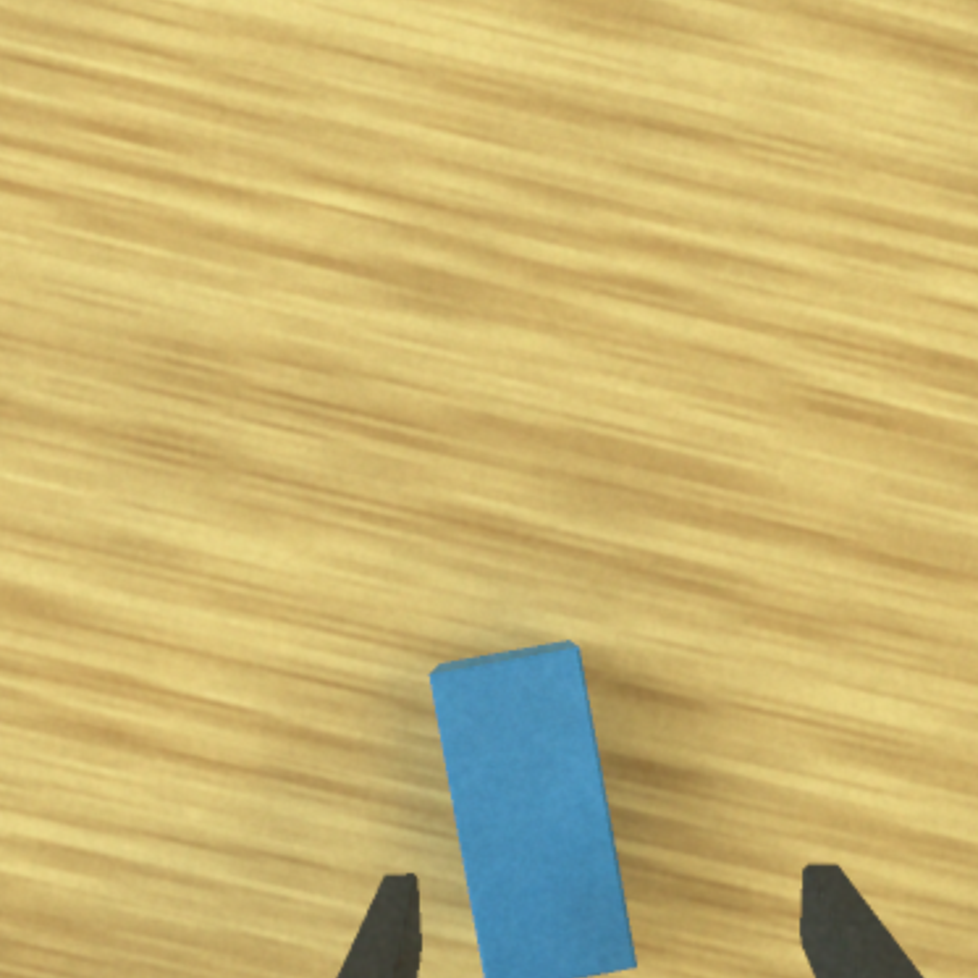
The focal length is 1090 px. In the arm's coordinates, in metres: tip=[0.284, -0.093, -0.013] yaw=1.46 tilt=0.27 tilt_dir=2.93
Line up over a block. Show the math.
Block: at (533, 816)
Going straight down, the gripper lands at: (588, 841)
Error right in the image ≈ -0.011 m
Error up in the image ≈ 0.006 m
Image right, in the arm's axes = (cos(yaw), sin(yaw)) = (cos(1.46), sin(1.46)) = (0.111, 0.994)
Image up, in the arm's axes = (-sin(yaw), cos(yaw)) = (-0.994, 0.111)
Move = error right × image right + error up × image up = -0.011 × (0.111, 0.994) + 0.006 × (-0.994, 0.111) = (-0.007, -0.010) m
Goal = tip + move = (0.284, -0.093) + (-0.007, -0.010) = (0.277, -0.103) m
Distance to move = √((-0.007)² + (-0.010)²) = 0.012 m
Lined up before moving (within 0.02 m)? 0.012 < 0.02, so yes
